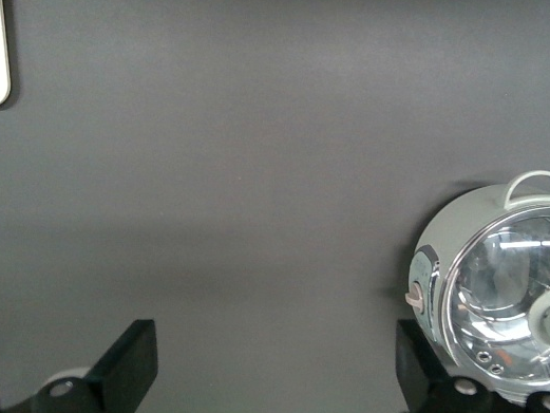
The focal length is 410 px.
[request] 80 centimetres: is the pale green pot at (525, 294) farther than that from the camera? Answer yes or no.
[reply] No
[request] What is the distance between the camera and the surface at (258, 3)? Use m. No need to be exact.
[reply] It's roughly 0.52 metres from the lens.
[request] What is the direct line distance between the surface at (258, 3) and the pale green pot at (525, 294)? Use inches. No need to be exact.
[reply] 21 inches or so.
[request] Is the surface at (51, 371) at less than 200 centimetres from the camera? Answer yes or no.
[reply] Yes
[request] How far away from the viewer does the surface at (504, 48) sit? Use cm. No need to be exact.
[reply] About 52 centimetres from the camera.
